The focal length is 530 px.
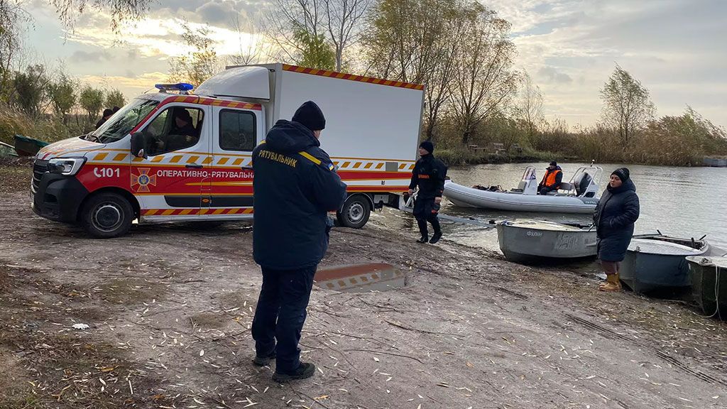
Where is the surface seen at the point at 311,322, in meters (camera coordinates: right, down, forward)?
(-0.49, 1.09, 4.92)

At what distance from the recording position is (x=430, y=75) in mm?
34281

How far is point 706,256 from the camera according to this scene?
341 inches

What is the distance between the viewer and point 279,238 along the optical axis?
346 centimetres

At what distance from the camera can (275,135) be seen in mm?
3488

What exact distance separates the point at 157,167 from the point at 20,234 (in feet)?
6.64

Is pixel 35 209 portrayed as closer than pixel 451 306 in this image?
No

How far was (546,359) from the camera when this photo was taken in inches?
185

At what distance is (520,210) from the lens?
18781 mm

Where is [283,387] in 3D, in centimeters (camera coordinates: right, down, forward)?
(-55, 125, 361)

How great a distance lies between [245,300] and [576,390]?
3127mm

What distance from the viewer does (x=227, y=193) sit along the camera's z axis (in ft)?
28.3

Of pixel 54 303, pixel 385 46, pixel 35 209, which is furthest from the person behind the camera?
pixel 385 46

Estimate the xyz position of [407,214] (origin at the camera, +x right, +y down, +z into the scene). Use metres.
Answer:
(1.38, 0.33, 16.73)

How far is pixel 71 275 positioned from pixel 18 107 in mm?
19711

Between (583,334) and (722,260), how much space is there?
11.8 feet

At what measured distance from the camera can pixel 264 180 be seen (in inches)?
140

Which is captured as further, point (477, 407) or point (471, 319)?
point (471, 319)

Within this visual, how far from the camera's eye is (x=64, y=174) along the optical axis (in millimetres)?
7141

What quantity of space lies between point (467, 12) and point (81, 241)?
3301cm

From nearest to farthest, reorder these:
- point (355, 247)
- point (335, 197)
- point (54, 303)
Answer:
point (335, 197), point (54, 303), point (355, 247)

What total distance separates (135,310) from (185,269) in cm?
157

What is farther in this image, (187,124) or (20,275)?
(187,124)
